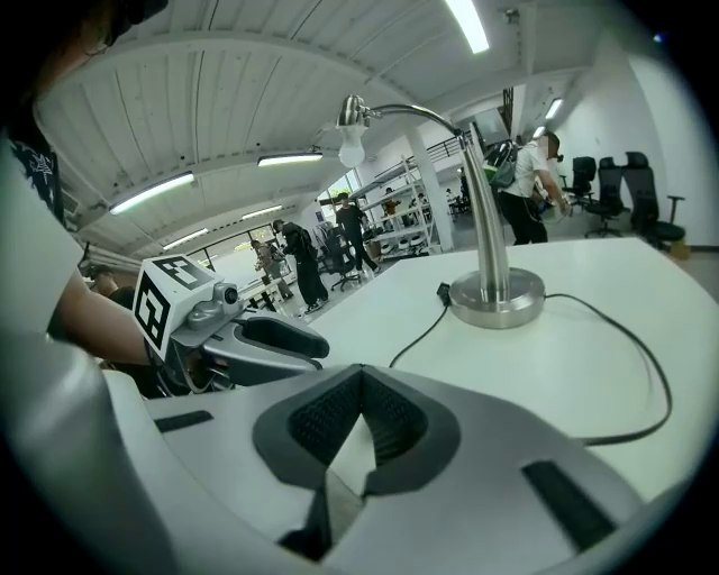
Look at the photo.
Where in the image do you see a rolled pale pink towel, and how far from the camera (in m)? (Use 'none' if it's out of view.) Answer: none
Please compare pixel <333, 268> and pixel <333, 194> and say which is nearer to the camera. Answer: Pixel <333, 268>.
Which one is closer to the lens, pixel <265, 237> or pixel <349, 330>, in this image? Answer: Pixel <349, 330>.
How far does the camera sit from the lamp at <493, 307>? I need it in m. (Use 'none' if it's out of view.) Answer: 0.20m.
